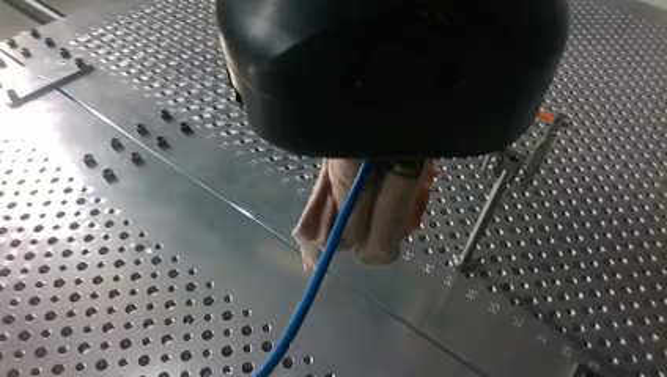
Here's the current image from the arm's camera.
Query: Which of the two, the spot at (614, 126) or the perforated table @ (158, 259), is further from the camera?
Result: spot at (614, 126)
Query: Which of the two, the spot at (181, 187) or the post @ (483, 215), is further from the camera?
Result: spot at (181, 187)
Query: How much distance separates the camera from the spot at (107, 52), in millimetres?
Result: 579
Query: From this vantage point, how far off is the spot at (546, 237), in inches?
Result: 17.1
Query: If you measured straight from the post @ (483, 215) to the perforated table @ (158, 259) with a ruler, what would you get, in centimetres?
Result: 26.4
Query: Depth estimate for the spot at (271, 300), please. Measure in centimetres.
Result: 37.6
